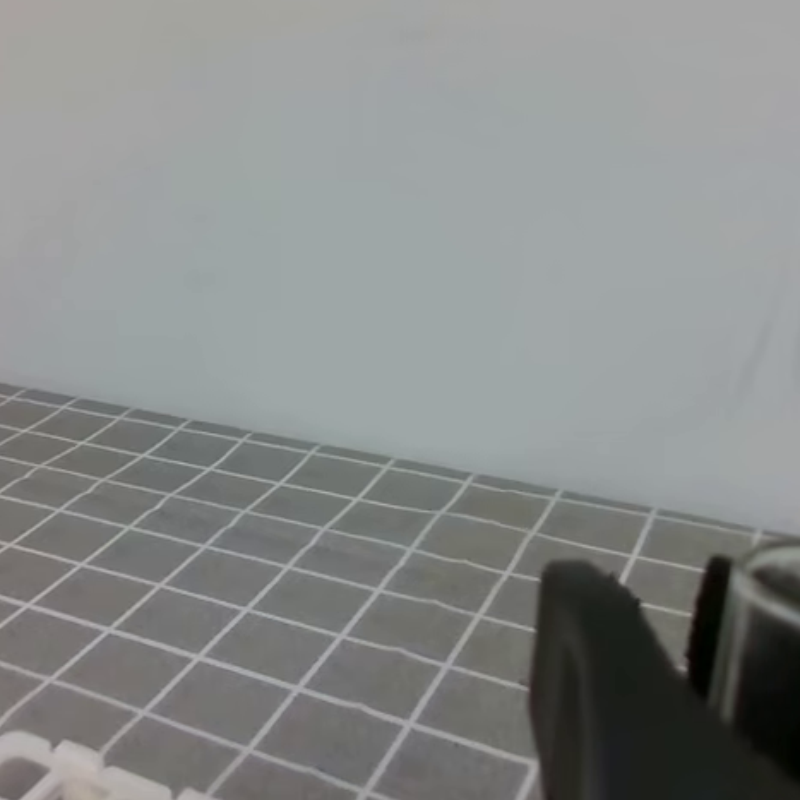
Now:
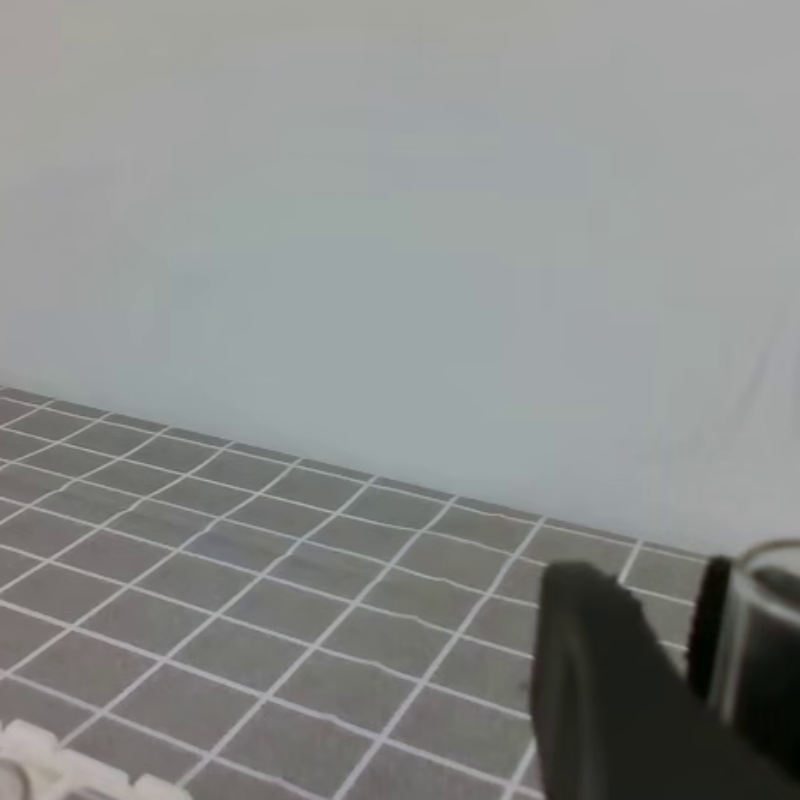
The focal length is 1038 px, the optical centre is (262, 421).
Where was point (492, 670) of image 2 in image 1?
[513, 650]
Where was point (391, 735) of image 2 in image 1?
[418, 720]
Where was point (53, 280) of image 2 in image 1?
[67, 282]
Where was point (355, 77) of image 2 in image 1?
[349, 72]
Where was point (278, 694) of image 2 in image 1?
[309, 686]
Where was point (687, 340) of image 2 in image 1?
[690, 313]
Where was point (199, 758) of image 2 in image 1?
[237, 752]
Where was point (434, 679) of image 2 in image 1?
[457, 662]
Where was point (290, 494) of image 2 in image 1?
[310, 482]
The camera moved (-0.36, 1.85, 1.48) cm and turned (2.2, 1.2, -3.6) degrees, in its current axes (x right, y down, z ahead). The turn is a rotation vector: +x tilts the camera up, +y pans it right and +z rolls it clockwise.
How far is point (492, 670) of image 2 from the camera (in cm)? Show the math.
Match in image 1: (513, 650)
Lens distortion: small
Corrected for the turn = (513, 650) rotated by (-2.2, -1.2, 3.6) degrees = (476, 706)
Parallax in y = 706 - 670 = 36 px
Pixels from centre = 706 - 421 = 285 px
Depth = (focal length × move down - pixels from centre × move ahead) / parallax = (1038 × 1.85 - 285 × 1.48) / 36 = (1920.3 - 421.8) / 36 = 1498.5 / 36 = 41.6 cm
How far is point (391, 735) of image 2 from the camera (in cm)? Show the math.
Match in image 1: (418, 720)
Lens distortion: small
Corrected for the turn = (418, 720) rotated by (-2.2, -1.2, 3.6) degrees = (377, 771)
Parallax in y = 771 - 735 = 36 px
Pixels from centre = 771 - 421 = 350 px
Depth = (focal length × move down - pixels from centre × move ahead) / parallax = (1038 × 1.85 - 350 × 1.48) / 36 = (1920.3 - 518) / 36 = 1402.3 / 36 = 39.0 cm
